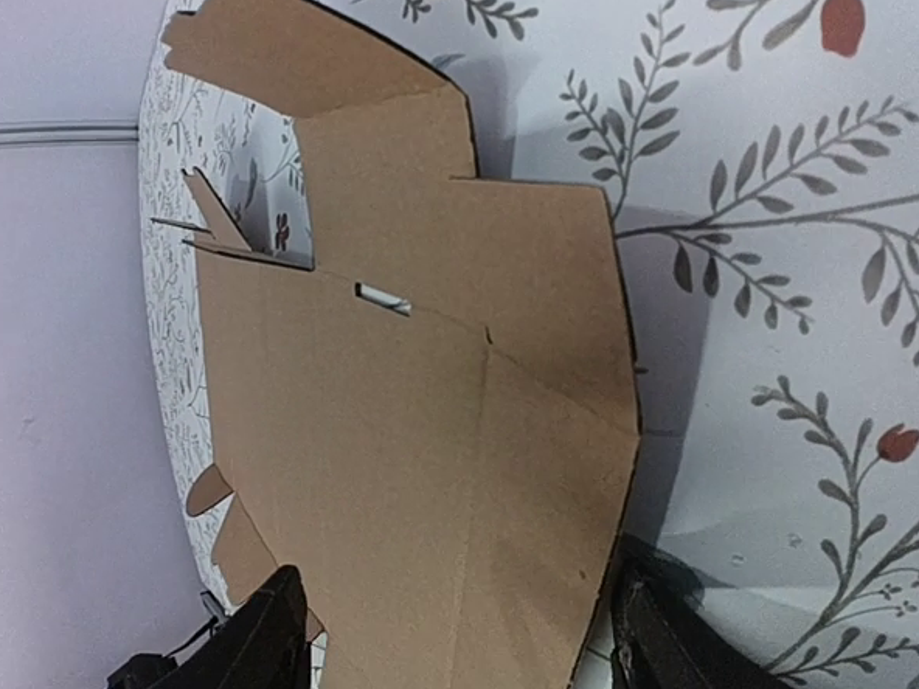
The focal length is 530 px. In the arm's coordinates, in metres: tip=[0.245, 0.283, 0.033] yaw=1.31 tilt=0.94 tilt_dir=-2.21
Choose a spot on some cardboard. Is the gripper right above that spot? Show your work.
Cardboard: at (430, 457)
Going straight down, the gripper lands at: (531, 554)
Gap right in the image ≈ -0.038 m
Gap up in the image ≈ 0.011 m
Image right, in the arm's axes = (cos(yaw), sin(yaw)) = (cos(1.31), sin(1.31)) = (0.258, 0.966)
Image up, in the arm's axes = (-sin(yaw), cos(yaw)) = (-0.966, 0.258)
Move = gap right × image right + gap up × image up = -0.038 × (0.258, 0.966) + 0.011 × (-0.966, 0.258) = (-0.020, -0.034) m
Goal = tip + move = (0.245, 0.283) + (-0.020, -0.034) = (0.225, 0.249) m
Distance to move = √((-0.020)² + (-0.034)²) = 0.039 m
Lined up (within 0.02 m)? 0.039 ≥ 0.02, so no
